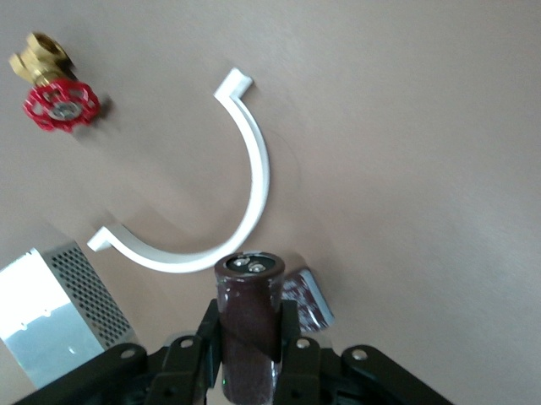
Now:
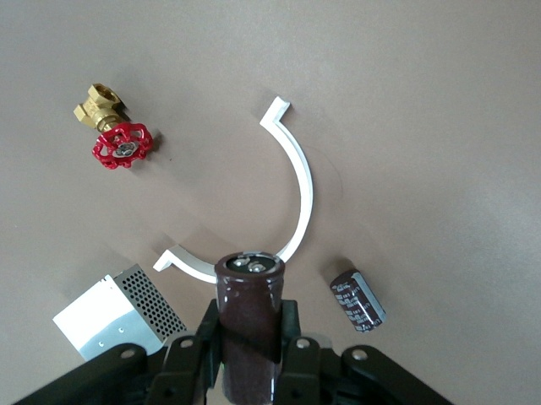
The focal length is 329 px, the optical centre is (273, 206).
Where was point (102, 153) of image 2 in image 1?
[36, 111]
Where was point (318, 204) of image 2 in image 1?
[273, 193]
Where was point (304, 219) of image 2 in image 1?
[256, 208]
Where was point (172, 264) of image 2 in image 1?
[110, 245]
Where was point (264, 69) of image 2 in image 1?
[227, 39]
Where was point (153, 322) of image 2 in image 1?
[83, 306]
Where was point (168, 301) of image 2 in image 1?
[106, 285]
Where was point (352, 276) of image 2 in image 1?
[301, 274]
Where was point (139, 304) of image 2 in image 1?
[70, 284]
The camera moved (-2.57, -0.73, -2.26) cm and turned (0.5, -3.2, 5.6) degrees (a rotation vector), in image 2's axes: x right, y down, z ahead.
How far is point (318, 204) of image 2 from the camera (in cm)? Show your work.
Match in image 1: (273, 193)
Lens distortion: small
With the camera's turn undone = (273, 193) rotated by (-0.5, 3.2, -5.6) degrees = (290, 195)
Disparity in x = 290 − 318 = -28 px
Pixels from centre = 290 − 273 = 17 px
Depth = (focal length × move right − pixels from centre × move ahead) ÷ disparity = (329 × (-2.57) − 17 × (-2.26)) ÷ (-28) = (-845.53 − (-38.42)) ÷ (-28) = -807.11 ÷ (-28) = 28.8 cm
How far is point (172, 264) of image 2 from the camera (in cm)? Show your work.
Match in image 1: (110, 245)
Lens distortion: small
With the camera's turn undone = (110, 245) rotated by (-0.5, 3.2, -5.6) degrees = (137, 261)
Disparity in x = 137 − 172 = -35 px
Pixels from centre = 137 − 273 = -136 px
Depth = (focal length × move right − pixels from centre × move ahead) ÷ disparity = (329 × (-2.57) − (-136) × (-2.26)) ÷ (-35) = (-845.53 − 307.36) ÷ (-35) = -1152.89 ÷ (-35) = 32.9 cm
